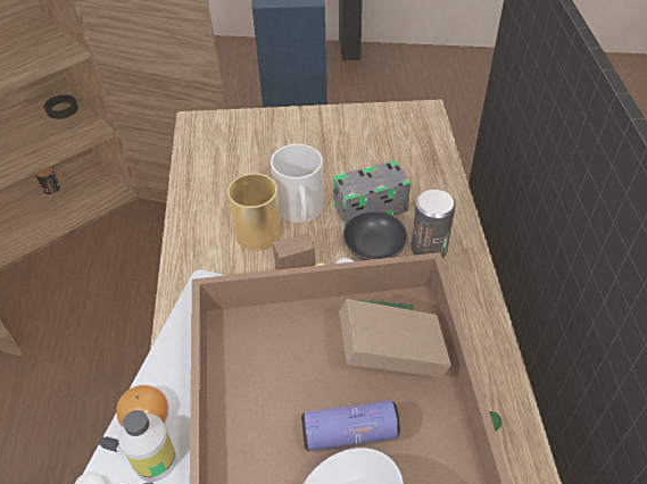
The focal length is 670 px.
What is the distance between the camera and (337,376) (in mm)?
1026

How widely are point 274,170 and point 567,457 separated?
717mm

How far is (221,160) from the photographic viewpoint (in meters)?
1.366

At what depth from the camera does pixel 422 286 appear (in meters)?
1.137

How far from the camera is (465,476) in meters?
0.915

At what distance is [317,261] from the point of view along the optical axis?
1.185 metres

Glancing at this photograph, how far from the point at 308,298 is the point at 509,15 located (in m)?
0.689

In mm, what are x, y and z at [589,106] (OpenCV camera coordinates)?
(393, -201, 969)

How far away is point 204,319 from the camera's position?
1.072 meters

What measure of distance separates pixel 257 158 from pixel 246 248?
0.795 ft

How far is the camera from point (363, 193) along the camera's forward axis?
118.9cm

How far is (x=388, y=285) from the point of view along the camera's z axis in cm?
112.3

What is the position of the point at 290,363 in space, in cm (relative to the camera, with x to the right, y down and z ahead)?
(-5.1, 18.7, 104.5)

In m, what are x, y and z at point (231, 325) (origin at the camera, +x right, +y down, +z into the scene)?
(-0.148, 0.135, 1.095)

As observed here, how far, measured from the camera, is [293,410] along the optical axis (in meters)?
0.991
